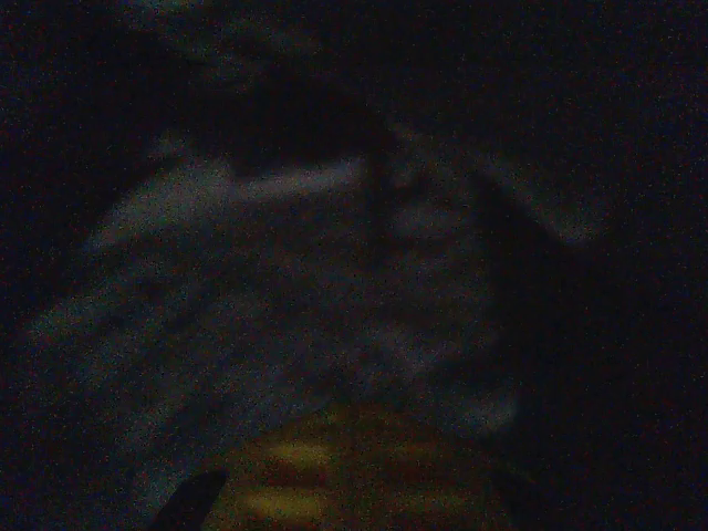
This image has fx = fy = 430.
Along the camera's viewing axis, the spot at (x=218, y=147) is nineteen centimetres out.
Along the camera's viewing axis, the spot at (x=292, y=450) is seven centimetres out.
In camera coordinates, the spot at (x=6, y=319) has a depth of thirteen centimetres.
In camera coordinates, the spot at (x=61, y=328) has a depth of thirteen centimetres.
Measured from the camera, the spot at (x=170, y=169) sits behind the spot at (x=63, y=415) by six centimetres.
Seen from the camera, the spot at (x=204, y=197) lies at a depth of eighteen centimetres.
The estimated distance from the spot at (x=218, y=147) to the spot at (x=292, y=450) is sixteen centimetres.
